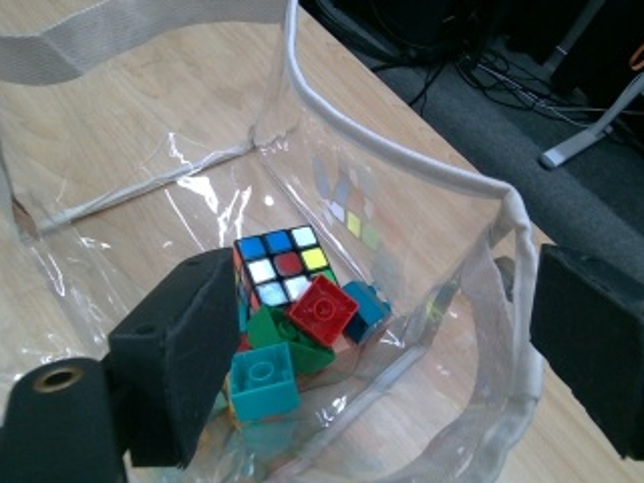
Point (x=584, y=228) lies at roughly 144.9 cm from the camera.
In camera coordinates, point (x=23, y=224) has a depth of 29.4 cm.
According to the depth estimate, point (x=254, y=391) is 21.4 cm from the camera.
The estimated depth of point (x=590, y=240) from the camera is 142.1 cm.
